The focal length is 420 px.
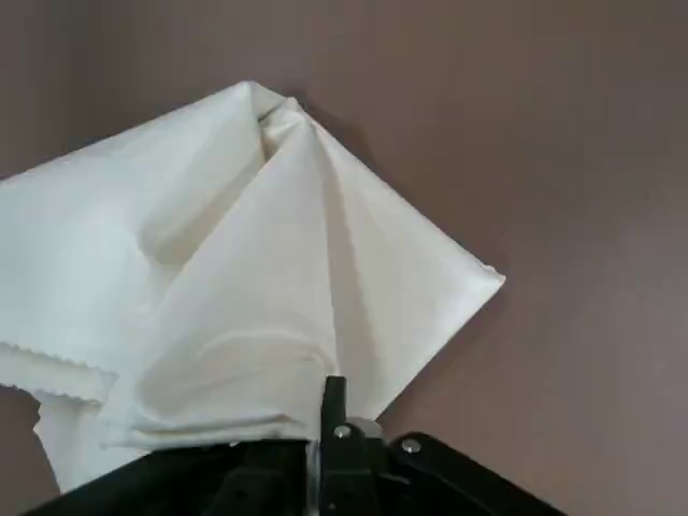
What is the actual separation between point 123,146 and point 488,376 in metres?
0.228

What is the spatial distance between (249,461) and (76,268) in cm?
14.5

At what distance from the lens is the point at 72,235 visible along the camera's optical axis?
0.188 m

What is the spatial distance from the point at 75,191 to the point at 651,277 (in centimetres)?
30.0

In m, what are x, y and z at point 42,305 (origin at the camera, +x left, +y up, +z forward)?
(0.141, -0.019, 0.192)

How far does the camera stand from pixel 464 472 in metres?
0.093

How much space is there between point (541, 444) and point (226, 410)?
0.217 meters

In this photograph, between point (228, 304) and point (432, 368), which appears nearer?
point (228, 304)

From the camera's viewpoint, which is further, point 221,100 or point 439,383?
point 439,383

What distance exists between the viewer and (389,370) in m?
0.195

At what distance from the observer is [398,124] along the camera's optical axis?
0.229 metres

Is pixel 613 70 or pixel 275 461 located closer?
pixel 275 461

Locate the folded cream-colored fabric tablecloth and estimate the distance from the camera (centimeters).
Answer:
(248,281), 13.9 centimeters

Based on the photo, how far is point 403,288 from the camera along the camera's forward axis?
19.3cm

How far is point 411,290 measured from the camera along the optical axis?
0.193m

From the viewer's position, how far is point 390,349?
19.4 cm

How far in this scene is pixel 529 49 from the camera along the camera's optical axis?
0.720ft

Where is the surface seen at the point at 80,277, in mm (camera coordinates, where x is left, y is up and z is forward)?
(122, -6, 190)
